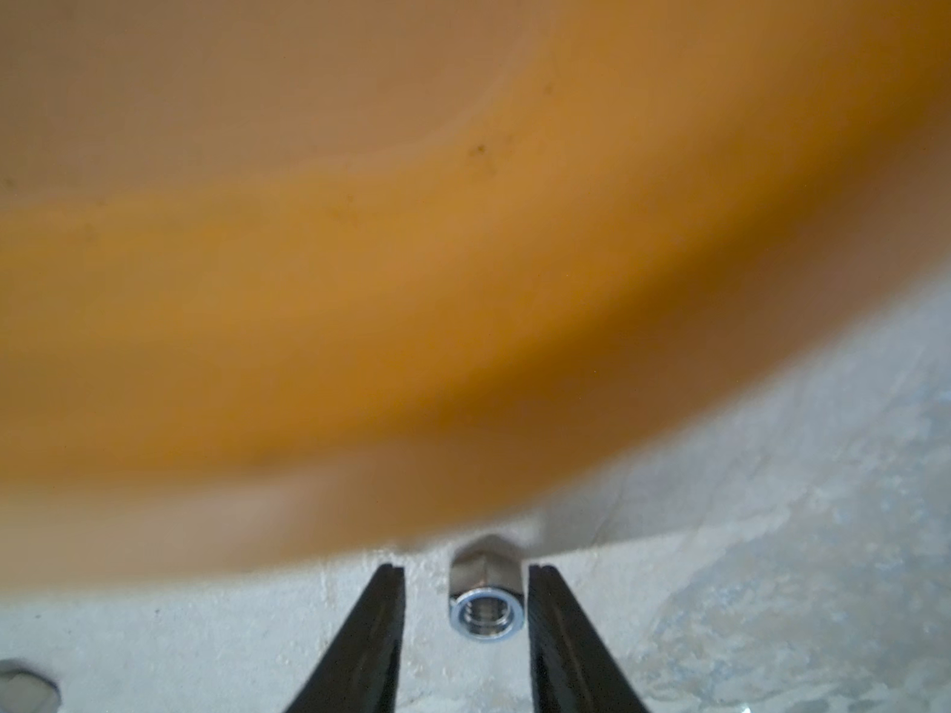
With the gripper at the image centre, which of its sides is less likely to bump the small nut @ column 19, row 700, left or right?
right
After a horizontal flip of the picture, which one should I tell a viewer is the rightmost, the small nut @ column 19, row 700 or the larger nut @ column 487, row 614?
the small nut
